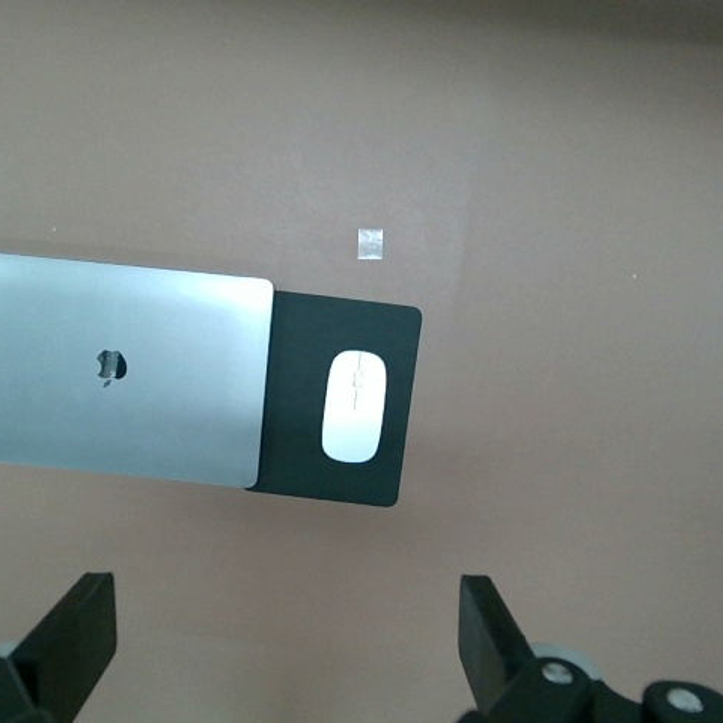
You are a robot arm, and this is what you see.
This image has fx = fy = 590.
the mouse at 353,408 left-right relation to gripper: Right.
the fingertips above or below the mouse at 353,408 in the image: Below.
